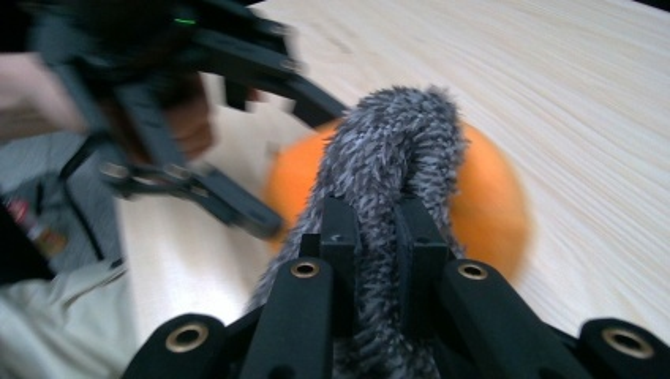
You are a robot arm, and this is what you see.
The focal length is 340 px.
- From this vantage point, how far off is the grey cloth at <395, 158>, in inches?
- 3.8 inches
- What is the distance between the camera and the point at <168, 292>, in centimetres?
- 21.7 centimetres
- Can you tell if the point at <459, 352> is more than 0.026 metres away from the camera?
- yes
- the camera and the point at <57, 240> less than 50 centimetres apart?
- no
